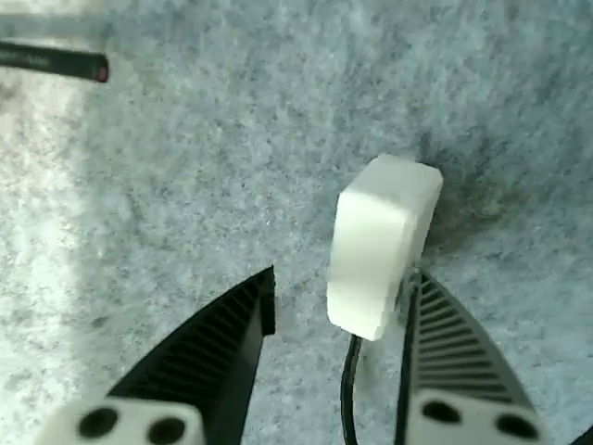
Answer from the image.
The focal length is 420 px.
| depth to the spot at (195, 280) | 15.0 cm. |
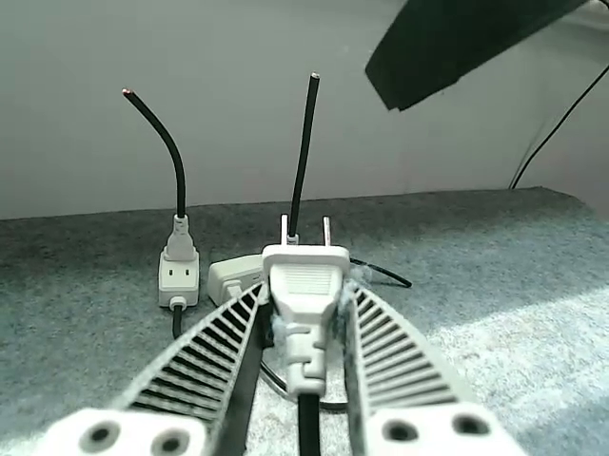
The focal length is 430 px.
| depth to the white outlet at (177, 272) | 32.1 cm. |
